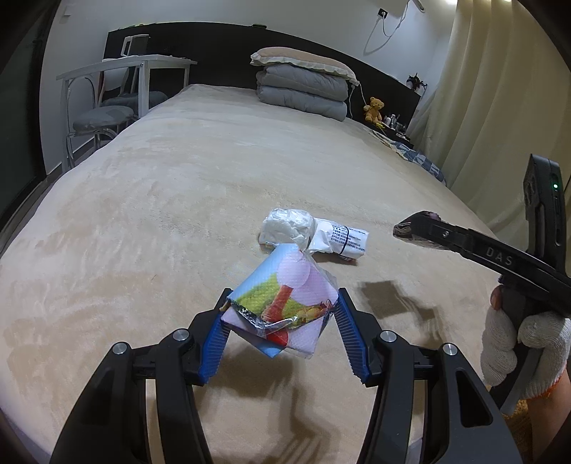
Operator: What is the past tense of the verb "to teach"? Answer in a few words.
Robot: It is "taught".
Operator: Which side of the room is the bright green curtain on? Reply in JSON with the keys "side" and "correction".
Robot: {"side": "right", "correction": "The curtain is cream or beige, not bright green."}
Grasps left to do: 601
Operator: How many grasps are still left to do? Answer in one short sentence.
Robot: There are 601 grasps left to do.
Operator: distance camera the spot seen at (403,232)
Robot: 7.5 inches
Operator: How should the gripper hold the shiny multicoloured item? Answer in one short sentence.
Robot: Hold it with a light, even squeeze so it isn't crushed or dropped.
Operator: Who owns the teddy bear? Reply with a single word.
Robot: Unknown
